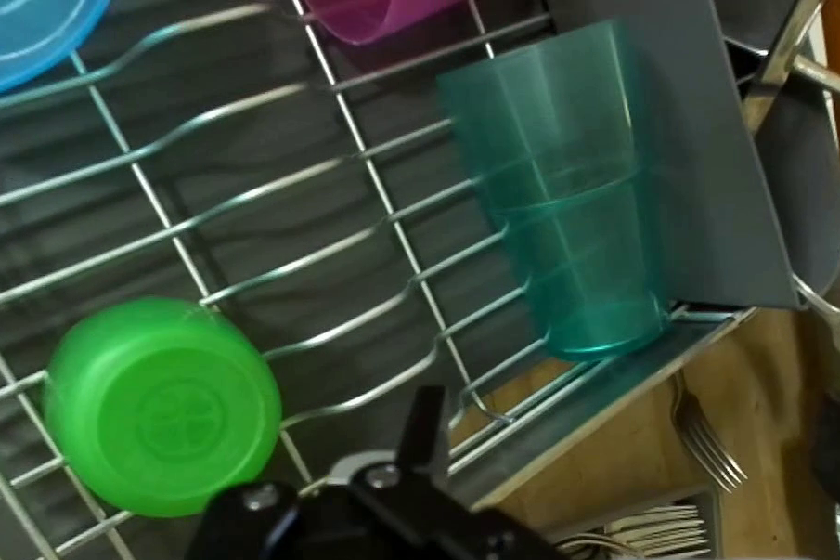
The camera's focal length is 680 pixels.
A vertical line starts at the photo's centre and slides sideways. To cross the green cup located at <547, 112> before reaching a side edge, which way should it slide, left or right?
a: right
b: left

a

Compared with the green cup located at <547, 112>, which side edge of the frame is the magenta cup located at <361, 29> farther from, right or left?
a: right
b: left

a

